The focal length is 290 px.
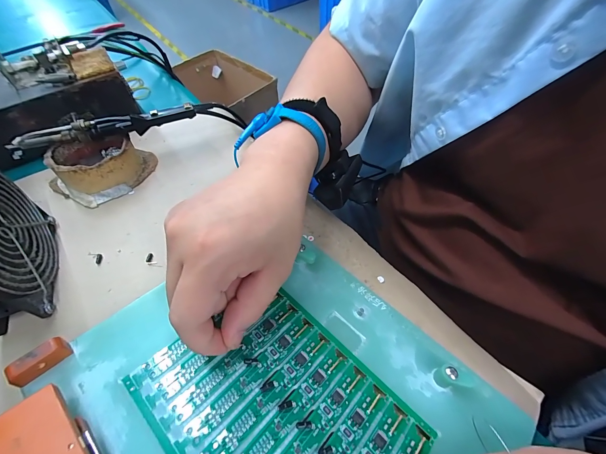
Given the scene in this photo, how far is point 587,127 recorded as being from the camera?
0.170 metres

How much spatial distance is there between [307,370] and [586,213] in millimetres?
206

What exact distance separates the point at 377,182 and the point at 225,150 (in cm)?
27.7

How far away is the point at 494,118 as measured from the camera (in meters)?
0.206

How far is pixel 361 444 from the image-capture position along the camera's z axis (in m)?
0.174

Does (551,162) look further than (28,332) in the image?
No

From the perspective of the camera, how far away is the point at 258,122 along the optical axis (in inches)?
9.88

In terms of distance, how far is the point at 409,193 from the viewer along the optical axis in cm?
33.4

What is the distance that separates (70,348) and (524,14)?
13.88 inches

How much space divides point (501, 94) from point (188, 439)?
29.6cm

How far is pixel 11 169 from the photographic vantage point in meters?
0.355

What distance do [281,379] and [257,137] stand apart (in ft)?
0.628

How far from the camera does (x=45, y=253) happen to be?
26.8 centimetres

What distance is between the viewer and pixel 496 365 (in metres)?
0.234

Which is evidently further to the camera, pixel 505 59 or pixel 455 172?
pixel 455 172

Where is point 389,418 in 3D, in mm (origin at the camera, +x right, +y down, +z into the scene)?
(55, 123, 185)

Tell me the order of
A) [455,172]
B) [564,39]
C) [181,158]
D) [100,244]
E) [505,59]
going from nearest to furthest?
1. [564,39]
2. [505,59]
3. [455,172]
4. [100,244]
5. [181,158]

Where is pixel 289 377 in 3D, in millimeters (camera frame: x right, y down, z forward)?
(-9, 102, 195)

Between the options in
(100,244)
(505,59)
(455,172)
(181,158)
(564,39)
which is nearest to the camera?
(564,39)

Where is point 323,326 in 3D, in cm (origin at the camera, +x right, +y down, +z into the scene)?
(1.6, 7.7, 22.4)

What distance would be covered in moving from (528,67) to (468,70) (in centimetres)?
3.8

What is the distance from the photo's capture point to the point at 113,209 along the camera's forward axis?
31.5cm

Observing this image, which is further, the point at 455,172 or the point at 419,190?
the point at 419,190
